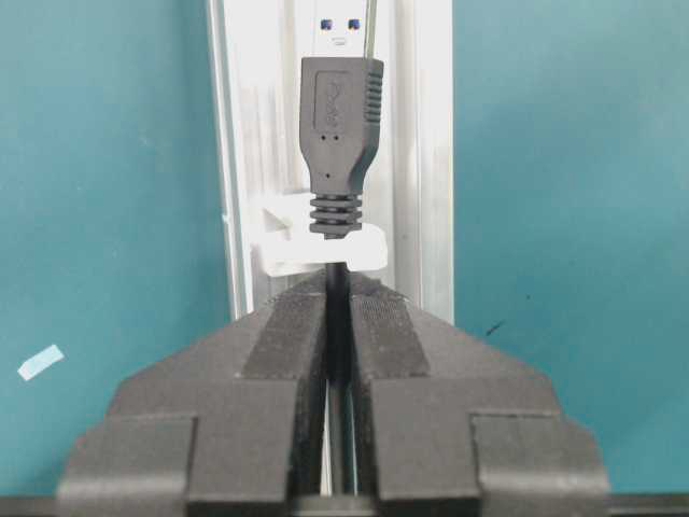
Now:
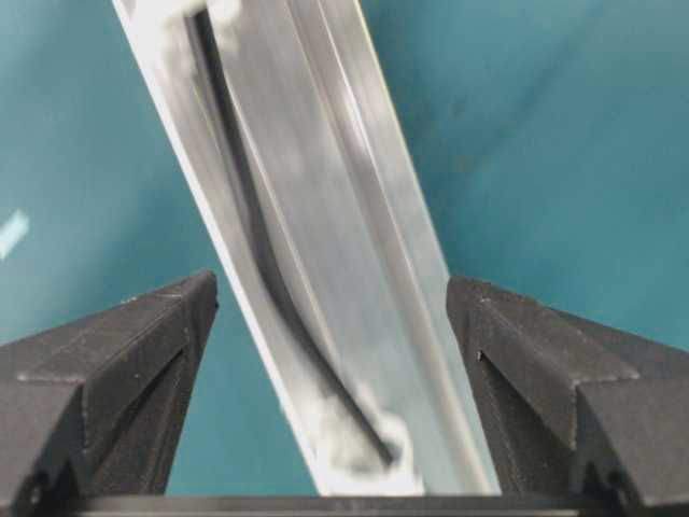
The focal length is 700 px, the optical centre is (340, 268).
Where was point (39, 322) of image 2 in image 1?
[37, 456]
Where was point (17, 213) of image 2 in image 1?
[53, 344]
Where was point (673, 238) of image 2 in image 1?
[637, 486]
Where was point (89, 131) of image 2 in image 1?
[152, 281]
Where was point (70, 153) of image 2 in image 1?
[126, 297]
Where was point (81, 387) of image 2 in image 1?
on the gripper
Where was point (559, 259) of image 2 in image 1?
hidden
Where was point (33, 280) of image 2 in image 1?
[46, 413]
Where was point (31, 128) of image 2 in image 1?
[96, 265]
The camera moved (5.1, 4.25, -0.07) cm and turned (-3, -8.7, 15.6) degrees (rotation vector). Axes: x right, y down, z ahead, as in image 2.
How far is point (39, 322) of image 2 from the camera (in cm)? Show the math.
Match in image 1: (37, 456)
Lens distortion: small
Corrected for the turn = (37, 456) rotated by (3, 8.7, -15.6) degrees = (210, 466)
Shift in x = 210 - 39 = 171 px
Pixels from centre = 210 - 340 = -130 px
Depth = (focal length × move right - pixels from centre × move ahead) / shift = (700 × 5.1 - (-130) × (-0.07)) / 171 = (3570 - 9.1) / 171 = 3560.9 / 171 = 20.8 cm
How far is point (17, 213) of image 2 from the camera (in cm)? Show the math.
Match in image 1: (53, 344)
Lens distortion: small
Corrected for the turn = (53, 344) rotated by (3, 8.7, -15.6) degrees = (195, 361)
Shift in x = 195 - 17 = 178 px
Pixels from centre = 195 - 340 = -145 px
Depth = (focal length × move right - pixels from centre × move ahead) / shift = (700 × 5.1 - (-145) × (-0.07)) / 178 = (3570 - 10.15) / 178 = 3559.85 / 178 = 20.0 cm
